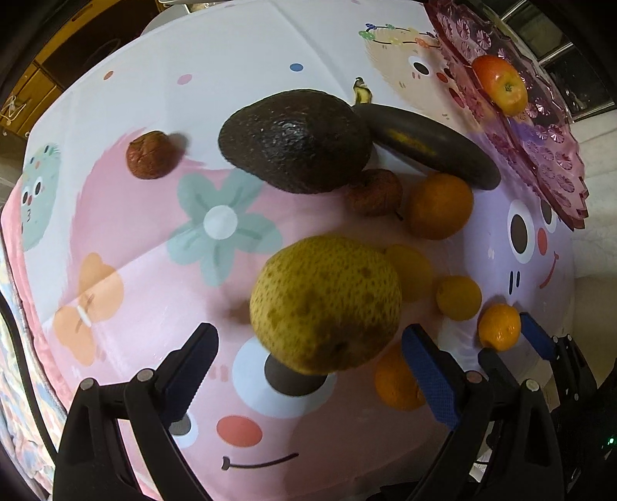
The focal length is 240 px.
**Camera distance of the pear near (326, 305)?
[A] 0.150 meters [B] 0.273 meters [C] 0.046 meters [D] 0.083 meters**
D

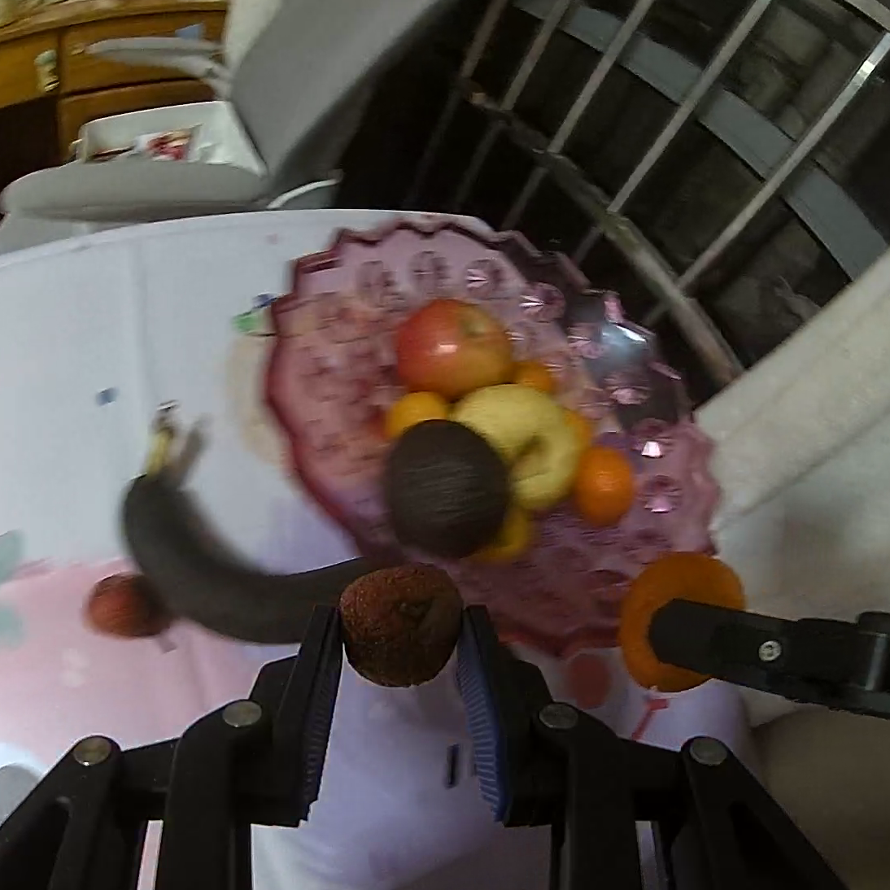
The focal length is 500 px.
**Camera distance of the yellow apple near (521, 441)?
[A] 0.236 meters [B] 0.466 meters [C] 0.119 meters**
A

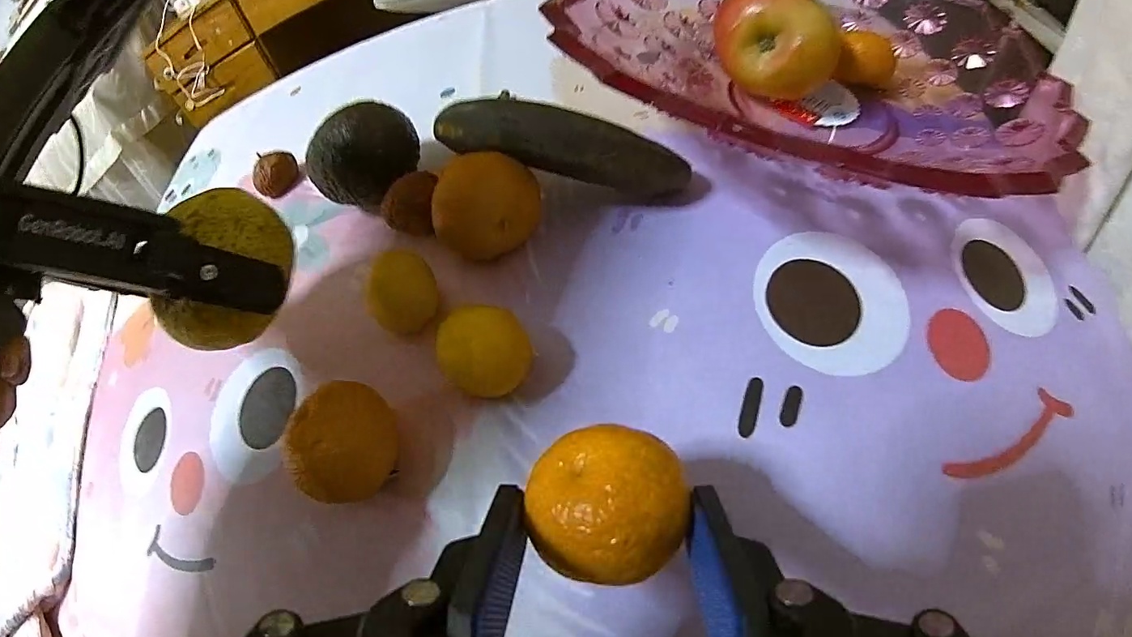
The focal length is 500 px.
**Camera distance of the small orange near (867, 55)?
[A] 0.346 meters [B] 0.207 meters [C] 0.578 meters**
B

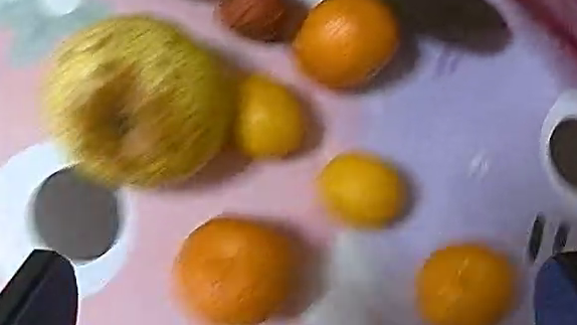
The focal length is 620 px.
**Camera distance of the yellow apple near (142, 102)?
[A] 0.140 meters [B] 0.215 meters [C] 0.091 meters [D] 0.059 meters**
B

